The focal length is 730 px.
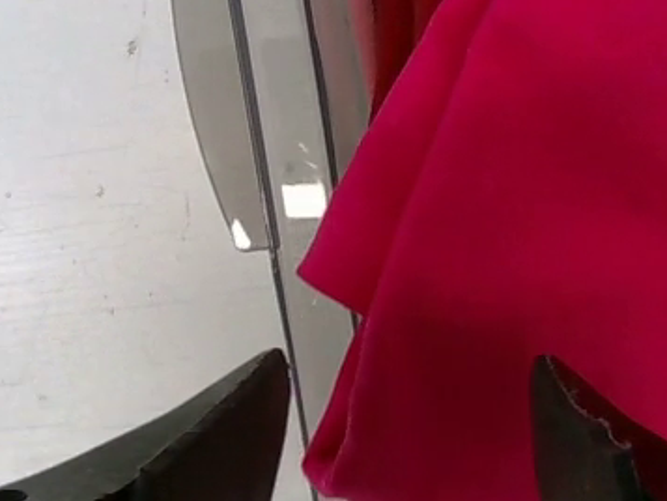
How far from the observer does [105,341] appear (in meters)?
0.279

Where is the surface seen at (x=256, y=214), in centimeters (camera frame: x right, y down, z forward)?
(-1.7, -0.8, 17.4)

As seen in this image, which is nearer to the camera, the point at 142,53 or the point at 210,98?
the point at 210,98

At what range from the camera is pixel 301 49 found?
175 mm

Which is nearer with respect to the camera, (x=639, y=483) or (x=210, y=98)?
(x=639, y=483)

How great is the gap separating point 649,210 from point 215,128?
3.84 inches

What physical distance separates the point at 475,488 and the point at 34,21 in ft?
0.728

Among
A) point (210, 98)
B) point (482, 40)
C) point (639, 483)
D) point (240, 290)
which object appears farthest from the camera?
point (240, 290)

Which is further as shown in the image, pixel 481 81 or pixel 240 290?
pixel 240 290

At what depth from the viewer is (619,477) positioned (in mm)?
78

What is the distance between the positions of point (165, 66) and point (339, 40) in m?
0.107

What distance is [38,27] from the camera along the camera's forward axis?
275 millimetres

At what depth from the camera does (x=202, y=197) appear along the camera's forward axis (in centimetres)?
26.8

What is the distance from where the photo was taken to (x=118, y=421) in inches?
11.03

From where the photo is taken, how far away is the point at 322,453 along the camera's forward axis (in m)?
0.161

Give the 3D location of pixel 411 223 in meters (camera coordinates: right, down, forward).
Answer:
(0.016, -0.005, 0.146)

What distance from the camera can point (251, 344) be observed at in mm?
269

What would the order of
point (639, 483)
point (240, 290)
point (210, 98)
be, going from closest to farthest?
point (639, 483)
point (210, 98)
point (240, 290)

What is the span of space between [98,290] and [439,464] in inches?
6.46

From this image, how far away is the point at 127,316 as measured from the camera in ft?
0.907

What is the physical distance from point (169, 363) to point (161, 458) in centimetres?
18.8

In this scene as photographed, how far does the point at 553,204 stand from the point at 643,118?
0.080 ft

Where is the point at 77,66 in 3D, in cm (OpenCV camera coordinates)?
(-8.8, -6.4, 27.3)
